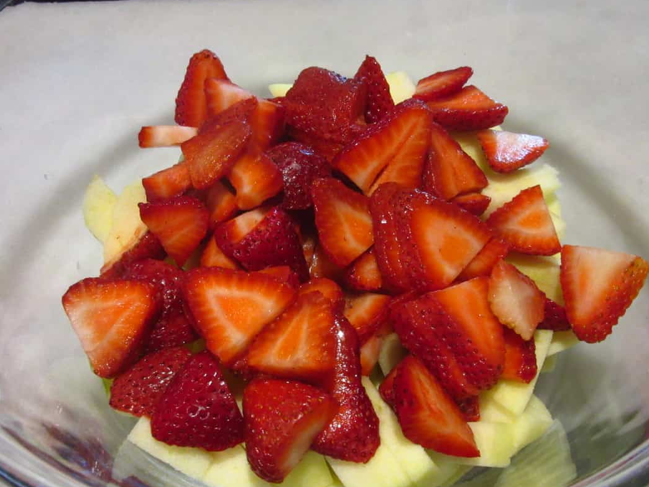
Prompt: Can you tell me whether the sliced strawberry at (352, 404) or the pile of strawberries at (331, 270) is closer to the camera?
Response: the sliced strawberry

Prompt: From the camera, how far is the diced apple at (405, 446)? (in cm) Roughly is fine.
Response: ~24 cm

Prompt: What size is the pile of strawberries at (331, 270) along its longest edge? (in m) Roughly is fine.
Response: ~0.17 m

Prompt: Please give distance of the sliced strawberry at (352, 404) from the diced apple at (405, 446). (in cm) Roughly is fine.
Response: ~2 cm

